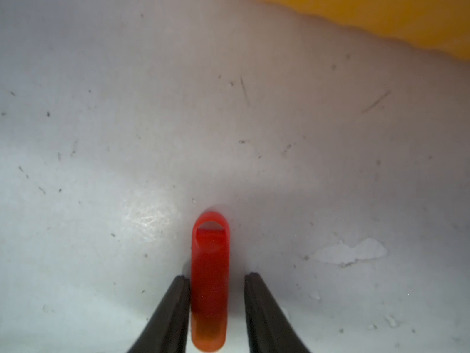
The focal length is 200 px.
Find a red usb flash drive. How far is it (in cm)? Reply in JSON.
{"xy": [211, 231], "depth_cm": 8.7}
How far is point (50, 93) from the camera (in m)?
0.087
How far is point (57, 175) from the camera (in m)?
0.092
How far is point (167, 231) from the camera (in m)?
0.095
